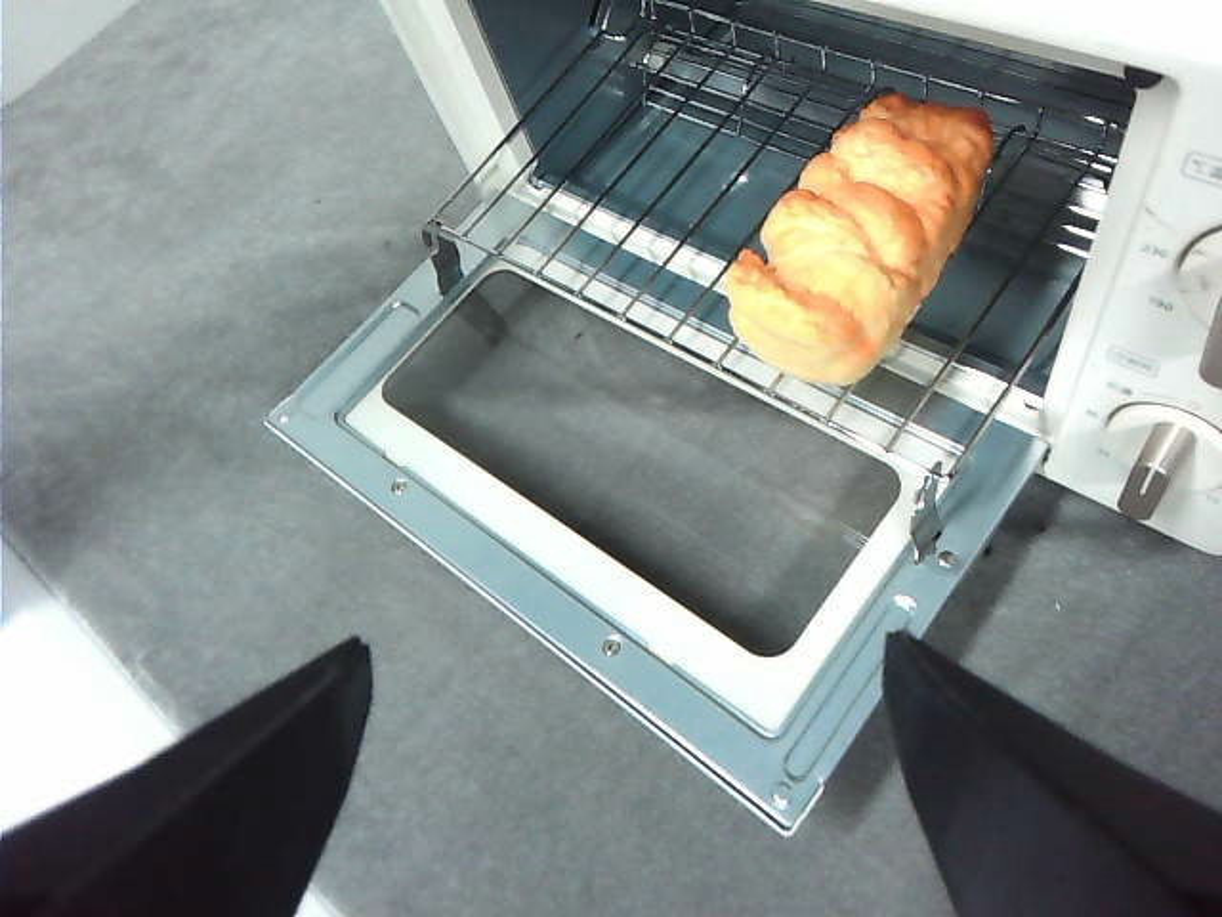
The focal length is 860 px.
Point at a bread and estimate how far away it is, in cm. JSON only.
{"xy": [860, 243], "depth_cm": 27.3}
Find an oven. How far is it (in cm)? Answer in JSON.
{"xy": [711, 526], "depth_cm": 37.7}
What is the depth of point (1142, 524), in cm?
33.3
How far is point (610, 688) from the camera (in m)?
0.323
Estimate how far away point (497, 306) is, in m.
0.474
